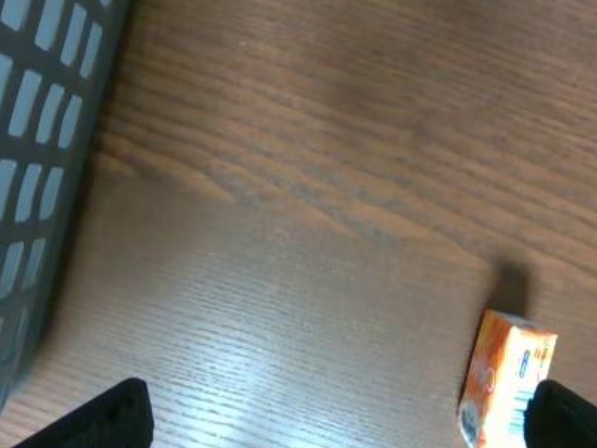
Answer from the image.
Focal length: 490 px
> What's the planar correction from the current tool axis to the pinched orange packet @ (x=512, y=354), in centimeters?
Aligning the claw with the pinched orange packet @ (x=512, y=354) in the end effector's frame takes 9.0 cm to the right and 8.9 cm down.
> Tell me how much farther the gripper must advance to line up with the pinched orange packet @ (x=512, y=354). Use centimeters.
12.2 cm more.
